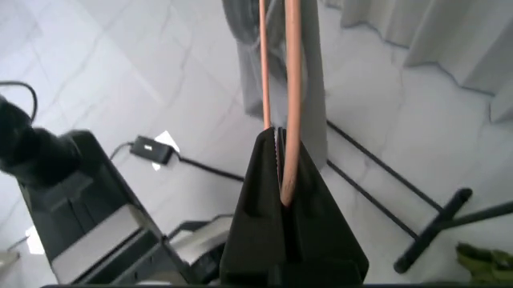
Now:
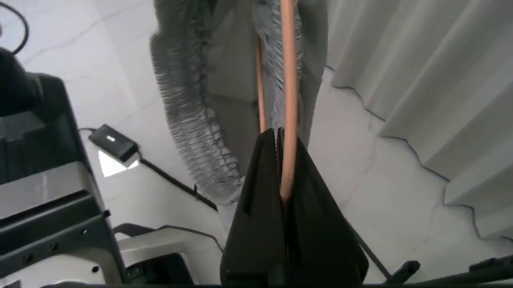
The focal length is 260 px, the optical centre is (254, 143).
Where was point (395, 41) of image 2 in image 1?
out of view
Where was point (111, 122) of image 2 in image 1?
[143, 132]
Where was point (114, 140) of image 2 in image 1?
[151, 148]
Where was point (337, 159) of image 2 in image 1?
[364, 105]
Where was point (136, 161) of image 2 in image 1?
[176, 160]
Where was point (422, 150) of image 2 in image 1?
[457, 70]
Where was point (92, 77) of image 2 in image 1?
[113, 94]
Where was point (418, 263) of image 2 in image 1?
[470, 191]
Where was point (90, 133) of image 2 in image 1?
[129, 147]
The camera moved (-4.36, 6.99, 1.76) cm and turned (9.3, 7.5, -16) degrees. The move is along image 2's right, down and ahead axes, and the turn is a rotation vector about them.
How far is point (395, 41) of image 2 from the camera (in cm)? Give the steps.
Same point in image 1: out of view, so can't triangulate
Depth ≈ 116.9 cm
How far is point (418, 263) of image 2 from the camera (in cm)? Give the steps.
Same point in image 1: (470, 191)
Lens distortion: too large to triangulate
Depth ≈ 95.3 cm
